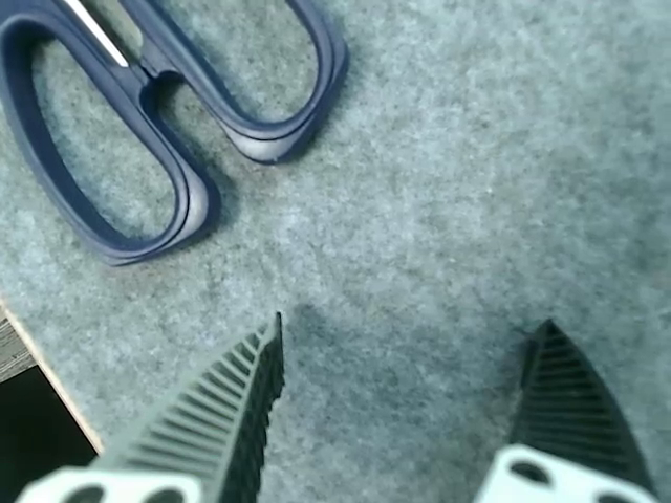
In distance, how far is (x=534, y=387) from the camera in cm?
9.1

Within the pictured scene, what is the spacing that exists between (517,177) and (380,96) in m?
0.036

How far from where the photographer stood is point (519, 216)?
11.0cm

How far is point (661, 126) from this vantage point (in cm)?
10.3

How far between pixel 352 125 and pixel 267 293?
4.6 cm

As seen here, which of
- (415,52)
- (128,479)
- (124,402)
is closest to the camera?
(128,479)

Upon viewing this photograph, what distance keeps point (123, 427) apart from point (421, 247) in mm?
95

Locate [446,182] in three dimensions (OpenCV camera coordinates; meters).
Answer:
(0.026, -0.016, 0.110)

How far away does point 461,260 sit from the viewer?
4.43 inches

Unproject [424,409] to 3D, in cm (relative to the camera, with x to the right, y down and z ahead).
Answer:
(2.3, 4.0, 11.9)

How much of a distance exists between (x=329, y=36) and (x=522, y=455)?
8.6 cm

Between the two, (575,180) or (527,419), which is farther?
(575,180)

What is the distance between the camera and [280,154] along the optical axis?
105 mm

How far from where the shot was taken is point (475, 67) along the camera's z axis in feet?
0.348

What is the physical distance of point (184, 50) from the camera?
106 mm

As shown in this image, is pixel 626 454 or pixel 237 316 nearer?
pixel 626 454

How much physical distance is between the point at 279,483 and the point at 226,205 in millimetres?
75

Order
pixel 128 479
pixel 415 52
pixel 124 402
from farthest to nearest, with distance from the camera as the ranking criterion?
1. pixel 124 402
2. pixel 415 52
3. pixel 128 479

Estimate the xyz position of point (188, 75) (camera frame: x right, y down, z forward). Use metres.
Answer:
(-0.033, -0.039, 0.106)

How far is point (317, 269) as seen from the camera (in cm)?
11.7

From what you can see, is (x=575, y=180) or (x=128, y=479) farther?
(x=575, y=180)

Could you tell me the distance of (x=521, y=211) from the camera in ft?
0.359

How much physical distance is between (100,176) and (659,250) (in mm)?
135
